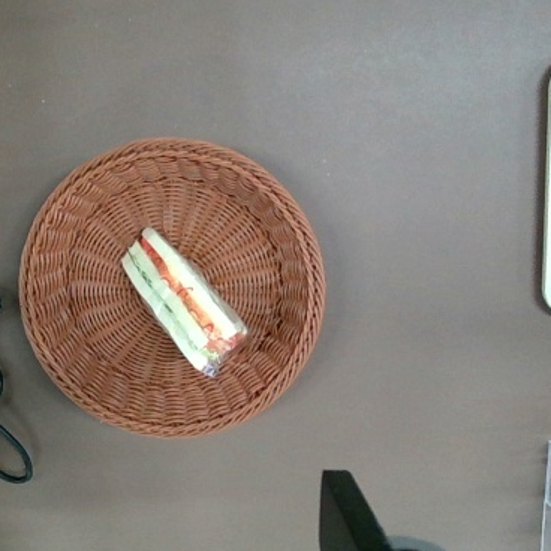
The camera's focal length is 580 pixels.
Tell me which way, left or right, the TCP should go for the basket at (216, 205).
right
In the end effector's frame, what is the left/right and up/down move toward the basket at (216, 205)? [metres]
right: 0.032 metres and up: 0.068 metres
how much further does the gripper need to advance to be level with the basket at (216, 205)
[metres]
approx. 0.429 metres
